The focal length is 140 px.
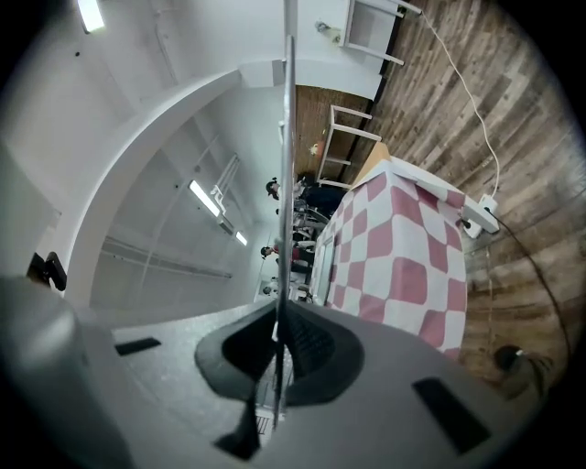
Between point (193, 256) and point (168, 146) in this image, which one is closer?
point (168, 146)

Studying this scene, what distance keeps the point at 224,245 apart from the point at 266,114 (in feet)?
14.29

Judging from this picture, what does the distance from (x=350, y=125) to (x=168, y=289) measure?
514.0 cm

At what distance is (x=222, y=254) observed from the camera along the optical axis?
495.4 centimetres

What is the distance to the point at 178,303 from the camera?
2893 mm

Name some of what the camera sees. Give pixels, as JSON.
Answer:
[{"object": "rack", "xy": [290, 138]}]

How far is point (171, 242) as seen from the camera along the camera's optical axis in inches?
98.96

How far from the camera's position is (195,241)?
10.878ft

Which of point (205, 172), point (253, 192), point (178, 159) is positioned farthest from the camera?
point (253, 192)

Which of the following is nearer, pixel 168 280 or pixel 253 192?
pixel 168 280

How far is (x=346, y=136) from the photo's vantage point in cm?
223.4

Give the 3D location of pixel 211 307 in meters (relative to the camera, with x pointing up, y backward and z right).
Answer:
(-2.815, -4.617, -2.888)

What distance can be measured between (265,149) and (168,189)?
2264 millimetres

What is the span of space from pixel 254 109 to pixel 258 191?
2.64 metres

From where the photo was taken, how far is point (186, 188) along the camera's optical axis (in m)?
2.56

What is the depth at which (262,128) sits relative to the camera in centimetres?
244.7

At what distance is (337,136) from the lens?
2.30m

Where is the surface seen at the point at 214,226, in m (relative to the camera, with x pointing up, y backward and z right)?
(0.241, -4.077, -2.238)
